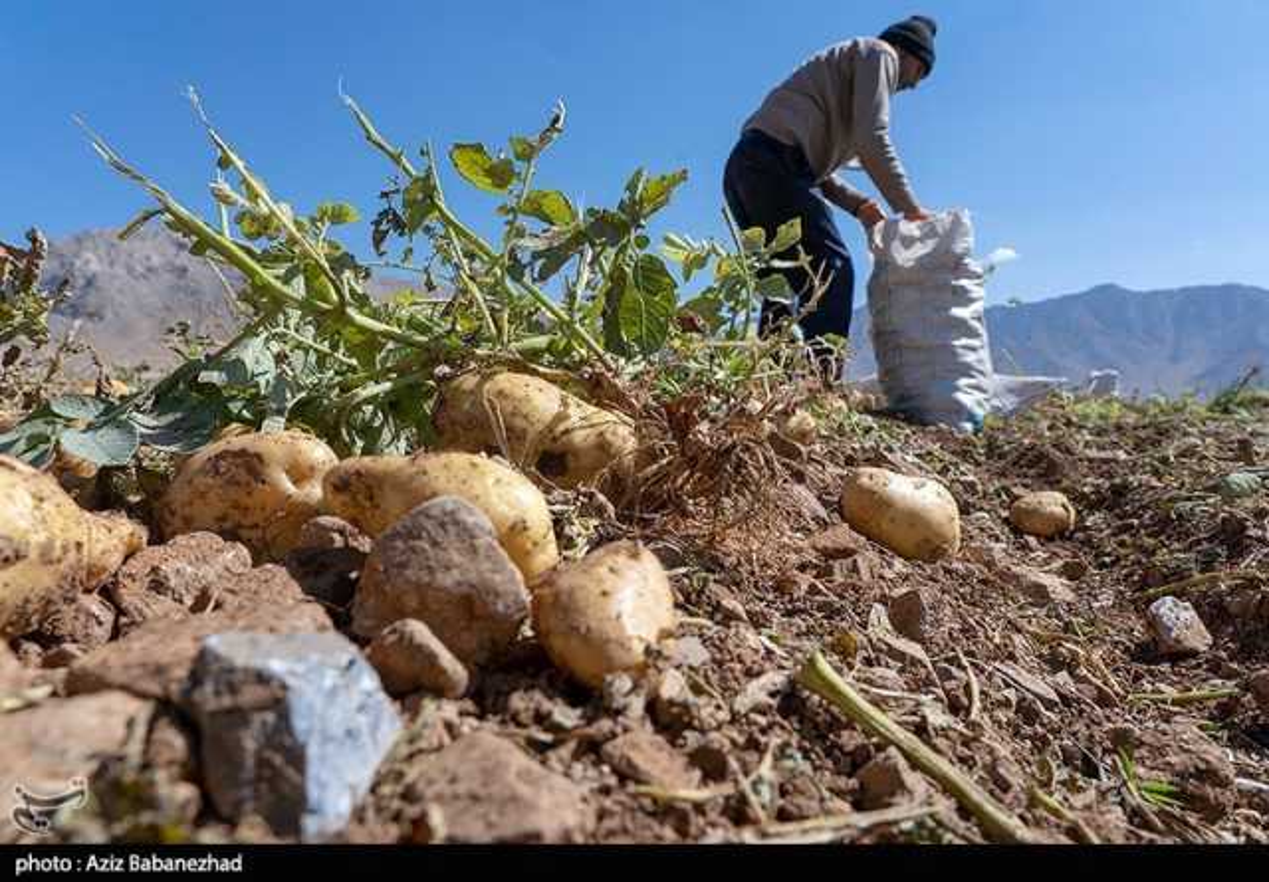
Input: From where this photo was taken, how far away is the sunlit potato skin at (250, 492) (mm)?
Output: 556 mm
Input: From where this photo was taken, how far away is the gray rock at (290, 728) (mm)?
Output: 349 mm
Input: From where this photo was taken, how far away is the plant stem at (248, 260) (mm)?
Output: 593 mm
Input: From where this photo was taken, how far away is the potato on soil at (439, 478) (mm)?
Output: 509 mm
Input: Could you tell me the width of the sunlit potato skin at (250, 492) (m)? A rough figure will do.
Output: 0.06 m
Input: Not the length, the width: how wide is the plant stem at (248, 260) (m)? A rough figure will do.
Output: 0.01 m
